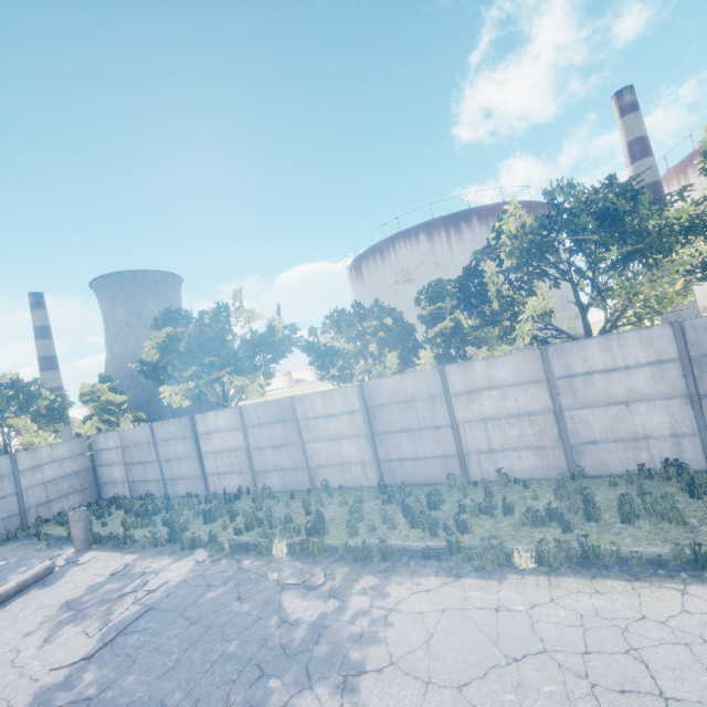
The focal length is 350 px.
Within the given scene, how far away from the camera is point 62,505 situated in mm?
18328

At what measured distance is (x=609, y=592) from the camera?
5.53 meters

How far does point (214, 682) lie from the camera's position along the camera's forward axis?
214 inches

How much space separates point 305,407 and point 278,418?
1547mm

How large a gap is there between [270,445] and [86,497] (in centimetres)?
1291

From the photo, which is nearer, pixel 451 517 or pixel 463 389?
pixel 451 517

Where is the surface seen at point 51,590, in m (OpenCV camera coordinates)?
(-8.43, 6.61, 9.87)

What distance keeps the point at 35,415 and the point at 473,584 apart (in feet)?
84.0

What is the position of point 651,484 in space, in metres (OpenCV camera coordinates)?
(7.22, 3.17, 8.57)

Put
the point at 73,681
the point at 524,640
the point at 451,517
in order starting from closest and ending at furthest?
the point at 524,640, the point at 73,681, the point at 451,517

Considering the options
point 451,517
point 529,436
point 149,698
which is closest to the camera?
point 149,698

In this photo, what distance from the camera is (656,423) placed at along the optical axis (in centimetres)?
891

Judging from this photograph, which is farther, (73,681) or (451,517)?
(451,517)

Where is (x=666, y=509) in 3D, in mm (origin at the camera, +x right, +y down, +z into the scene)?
(6091, 3040, 6875)

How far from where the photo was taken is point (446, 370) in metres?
11.1

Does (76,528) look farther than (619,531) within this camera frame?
Yes

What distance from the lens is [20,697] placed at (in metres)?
6.01

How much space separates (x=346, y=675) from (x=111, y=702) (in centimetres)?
378

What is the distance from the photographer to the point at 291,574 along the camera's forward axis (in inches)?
312

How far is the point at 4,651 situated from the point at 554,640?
10696mm

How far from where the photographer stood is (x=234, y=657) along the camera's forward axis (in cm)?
586

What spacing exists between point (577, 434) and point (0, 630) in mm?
15130

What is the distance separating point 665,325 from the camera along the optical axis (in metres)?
8.73
